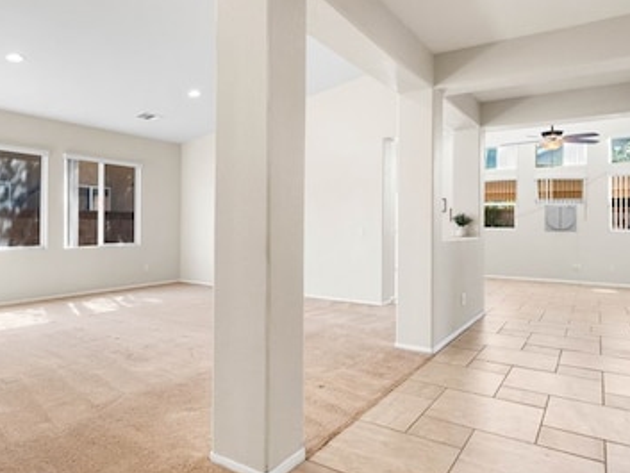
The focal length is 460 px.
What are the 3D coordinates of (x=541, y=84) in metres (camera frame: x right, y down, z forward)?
(2.33, -1.63, 5.19)

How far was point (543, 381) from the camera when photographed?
371 centimetres

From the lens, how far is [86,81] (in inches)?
196

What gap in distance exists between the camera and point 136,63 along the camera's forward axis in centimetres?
476

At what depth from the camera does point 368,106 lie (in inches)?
263

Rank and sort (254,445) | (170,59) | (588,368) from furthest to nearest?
1. (170,59)
2. (588,368)
3. (254,445)

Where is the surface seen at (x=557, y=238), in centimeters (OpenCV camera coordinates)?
(436, 0, 925)

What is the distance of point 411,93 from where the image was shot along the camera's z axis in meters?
4.33

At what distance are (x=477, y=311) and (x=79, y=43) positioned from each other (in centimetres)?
526

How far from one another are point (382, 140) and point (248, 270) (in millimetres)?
4892

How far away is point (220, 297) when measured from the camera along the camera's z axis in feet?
7.20

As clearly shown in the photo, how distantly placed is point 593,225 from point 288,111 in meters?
8.44

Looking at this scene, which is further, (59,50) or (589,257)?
(589,257)

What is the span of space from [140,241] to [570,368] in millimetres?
6366

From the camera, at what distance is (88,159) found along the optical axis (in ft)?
22.1

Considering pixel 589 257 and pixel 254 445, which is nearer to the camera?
pixel 254 445

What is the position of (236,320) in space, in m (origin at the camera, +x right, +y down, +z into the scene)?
(-0.39, 0.40, 2.16)

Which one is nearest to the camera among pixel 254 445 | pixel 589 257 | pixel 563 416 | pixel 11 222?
pixel 254 445

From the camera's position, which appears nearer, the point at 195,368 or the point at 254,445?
the point at 254,445

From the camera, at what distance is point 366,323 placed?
541cm

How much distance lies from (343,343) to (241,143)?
289 centimetres

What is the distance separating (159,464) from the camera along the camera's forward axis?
2.20 metres

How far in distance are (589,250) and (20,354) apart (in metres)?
9.12
